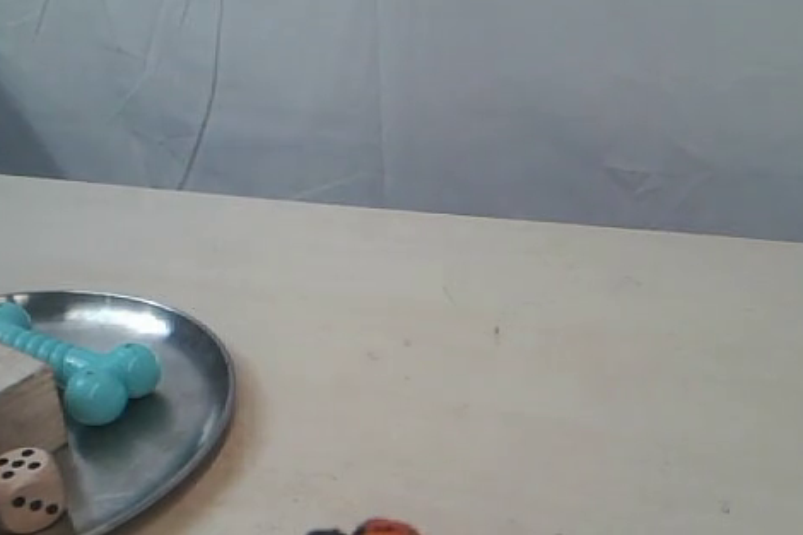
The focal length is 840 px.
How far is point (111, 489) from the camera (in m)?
0.410
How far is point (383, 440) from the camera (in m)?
0.439
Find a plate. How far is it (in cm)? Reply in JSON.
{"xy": [123, 465], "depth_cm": 42.7}
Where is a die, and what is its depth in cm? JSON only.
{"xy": [24, 482], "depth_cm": 37.5}
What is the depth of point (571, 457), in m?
0.421
